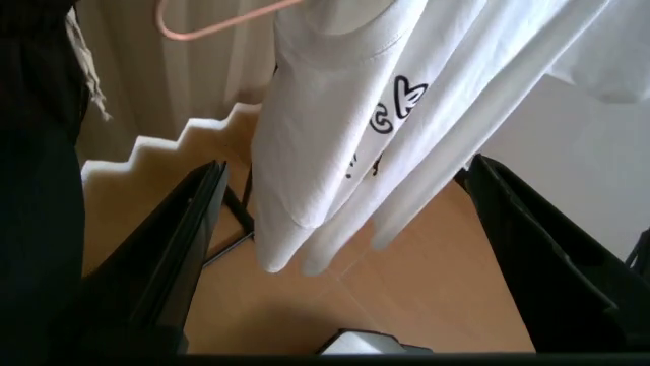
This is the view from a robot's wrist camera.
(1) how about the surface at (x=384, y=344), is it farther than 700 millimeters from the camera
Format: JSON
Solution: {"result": true}
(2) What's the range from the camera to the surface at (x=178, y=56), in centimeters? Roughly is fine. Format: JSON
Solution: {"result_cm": 93}
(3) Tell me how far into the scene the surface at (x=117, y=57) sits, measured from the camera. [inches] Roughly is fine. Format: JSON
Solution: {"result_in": 33}
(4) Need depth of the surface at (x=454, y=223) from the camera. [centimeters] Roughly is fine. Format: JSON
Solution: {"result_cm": 140}
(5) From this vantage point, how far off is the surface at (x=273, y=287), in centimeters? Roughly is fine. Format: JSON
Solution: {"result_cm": 109}
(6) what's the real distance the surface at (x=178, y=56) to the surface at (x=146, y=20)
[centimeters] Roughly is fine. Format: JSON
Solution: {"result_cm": 14}
